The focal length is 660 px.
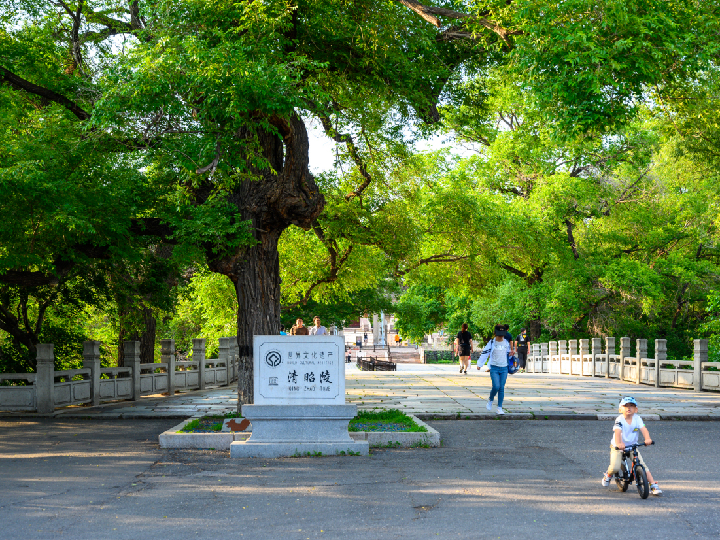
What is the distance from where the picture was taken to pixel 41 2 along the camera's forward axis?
43.1 feet

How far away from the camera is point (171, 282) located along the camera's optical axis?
20.0 metres

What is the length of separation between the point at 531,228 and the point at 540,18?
705 inches

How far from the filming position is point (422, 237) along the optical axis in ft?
70.1

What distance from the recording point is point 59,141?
11.4 m

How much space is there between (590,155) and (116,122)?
72.3 ft

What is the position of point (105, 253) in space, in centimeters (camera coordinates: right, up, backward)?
(-514, 34, -1350)

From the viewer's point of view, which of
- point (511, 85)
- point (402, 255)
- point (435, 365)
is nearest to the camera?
point (511, 85)

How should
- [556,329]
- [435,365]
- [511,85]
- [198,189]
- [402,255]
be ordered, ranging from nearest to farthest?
[198,189] → [511,85] → [402,255] → [556,329] → [435,365]

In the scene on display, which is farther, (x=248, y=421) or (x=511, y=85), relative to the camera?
(x=511, y=85)

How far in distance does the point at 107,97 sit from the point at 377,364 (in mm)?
41801

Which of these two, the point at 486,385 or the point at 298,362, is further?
the point at 486,385

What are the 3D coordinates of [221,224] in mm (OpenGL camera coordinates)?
(-2325, 763, -11156)

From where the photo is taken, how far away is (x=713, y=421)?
12.9 m

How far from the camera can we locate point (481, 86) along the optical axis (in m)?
15.3

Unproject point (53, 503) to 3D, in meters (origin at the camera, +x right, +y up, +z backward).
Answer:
(-3.09, -2.36, -6.75)

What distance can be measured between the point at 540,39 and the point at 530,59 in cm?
30

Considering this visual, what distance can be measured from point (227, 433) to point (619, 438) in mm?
5842

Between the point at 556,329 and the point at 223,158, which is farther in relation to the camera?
the point at 556,329

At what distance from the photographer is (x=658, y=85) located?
11.9m

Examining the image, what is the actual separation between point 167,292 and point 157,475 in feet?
32.1

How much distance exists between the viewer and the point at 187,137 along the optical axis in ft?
34.7

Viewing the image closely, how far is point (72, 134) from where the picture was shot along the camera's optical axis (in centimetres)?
1180
